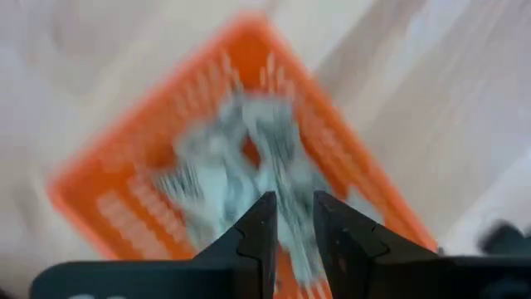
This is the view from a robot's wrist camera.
The Euclidean distance from the gripper fingertips to the orange basket @ (108,198) is 84 mm.
